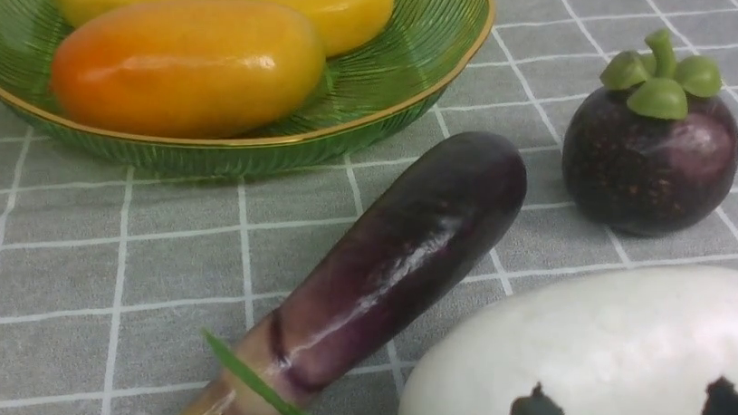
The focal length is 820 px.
Input: If this image were a map with north pointing up, which of the mangosteen near (650, 149) or the white vegetable near (617, 353) would lie further north?
Output: The mangosteen.
Input: Between the eggplant near (399, 266) and the mangosteen near (650, 149), which has the smaller pixel column number, counting from the image's left edge: the mangosteen near (650, 149) or the eggplant near (399, 266)?
Output: The eggplant.
Input: A graduated filter darkens the photo progressively toward its bottom edge. Which of the eggplant near (399, 266) or the mangosteen near (650, 149) gets darkened more?
Output: The eggplant.
Input: Suppose the white vegetable near (617, 353) was accidentally set down in the eggplant near (399, 266)'s spot. To return it, should it go left or right in this view?
Output: Right.
